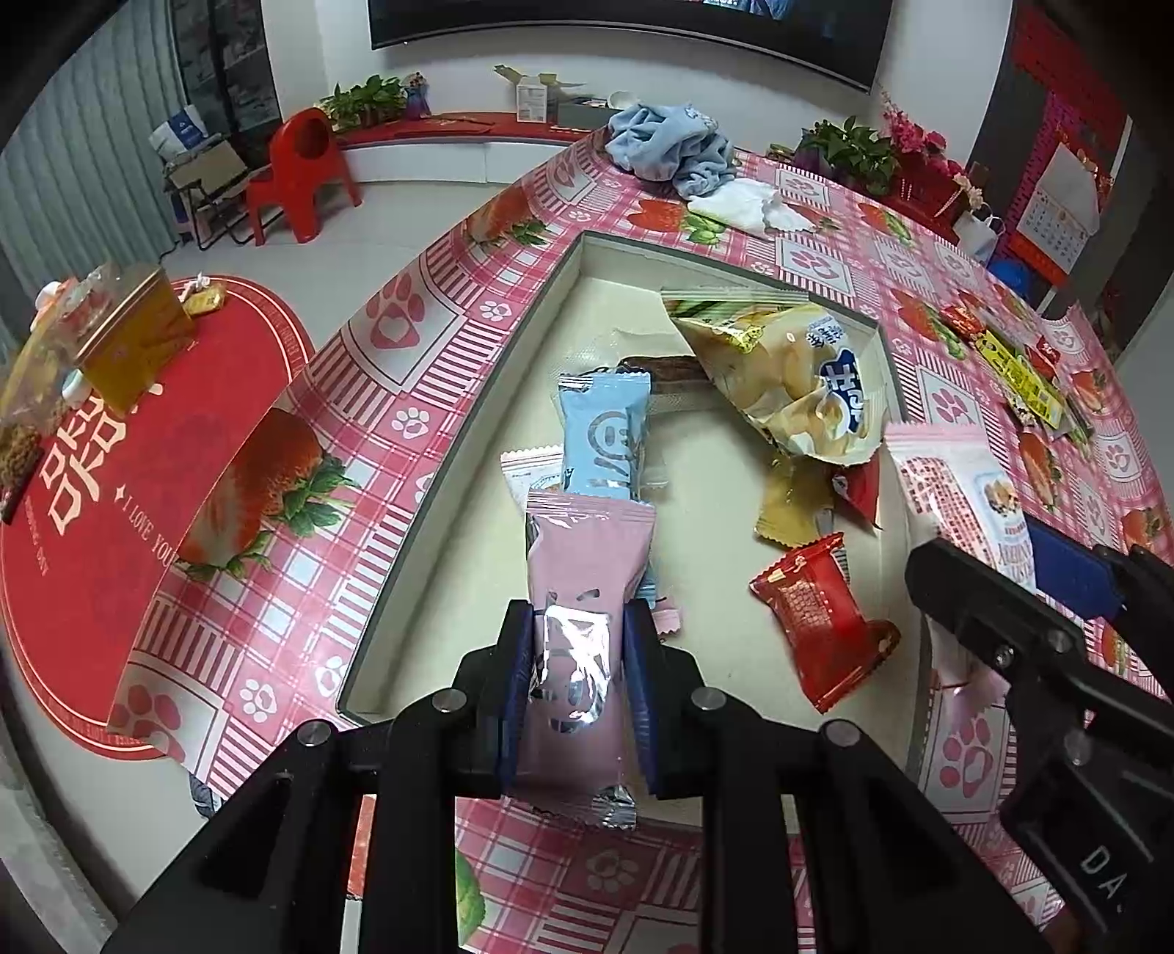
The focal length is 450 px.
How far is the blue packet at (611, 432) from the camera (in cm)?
16.6
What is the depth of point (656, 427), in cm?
21.4
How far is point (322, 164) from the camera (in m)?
1.178
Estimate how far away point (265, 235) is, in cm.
138.1
